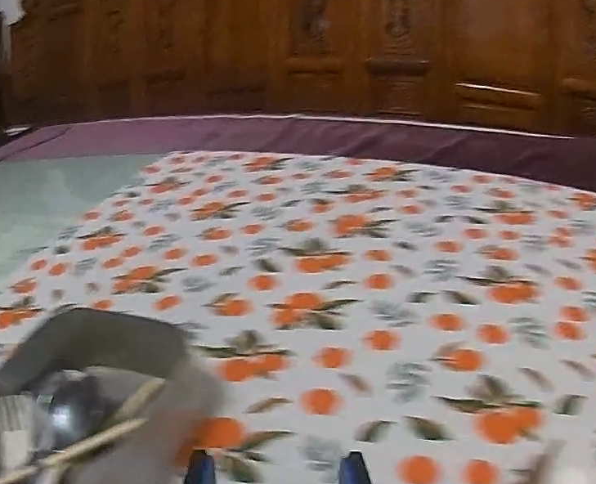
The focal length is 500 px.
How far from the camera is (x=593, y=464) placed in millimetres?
234

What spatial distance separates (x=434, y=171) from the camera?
61.2 centimetres

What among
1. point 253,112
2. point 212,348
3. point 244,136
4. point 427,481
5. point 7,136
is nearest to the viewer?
point 427,481

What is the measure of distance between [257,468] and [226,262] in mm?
227

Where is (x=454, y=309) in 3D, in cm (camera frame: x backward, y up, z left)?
(-36.9, -4.8, -12.0)

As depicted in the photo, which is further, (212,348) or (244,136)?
(244,136)

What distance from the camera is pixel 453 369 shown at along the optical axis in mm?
314

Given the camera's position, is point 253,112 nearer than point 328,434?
No

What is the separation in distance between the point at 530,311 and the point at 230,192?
0.366 metres

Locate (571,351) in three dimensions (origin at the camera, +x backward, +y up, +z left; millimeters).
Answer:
(-317, -70, -197)

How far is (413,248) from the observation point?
45.2 centimetres

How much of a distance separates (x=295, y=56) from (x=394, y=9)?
0.967 feet

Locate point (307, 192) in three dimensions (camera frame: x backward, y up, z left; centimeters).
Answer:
(-57.5, 5.7, -1.1)

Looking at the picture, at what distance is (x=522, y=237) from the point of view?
1.509ft

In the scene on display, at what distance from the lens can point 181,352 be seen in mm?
293

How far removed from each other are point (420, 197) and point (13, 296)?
1.447ft

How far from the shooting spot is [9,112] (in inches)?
71.15

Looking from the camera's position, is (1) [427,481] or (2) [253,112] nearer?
(1) [427,481]

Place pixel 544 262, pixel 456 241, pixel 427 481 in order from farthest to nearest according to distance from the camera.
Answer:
1. pixel 456 241
2. pixel 544 262
3. pixel 427 481

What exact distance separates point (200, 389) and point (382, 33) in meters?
1.142

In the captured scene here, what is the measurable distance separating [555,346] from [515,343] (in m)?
0.031

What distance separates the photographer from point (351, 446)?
26.7 centimetres

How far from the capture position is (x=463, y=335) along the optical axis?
343 mm
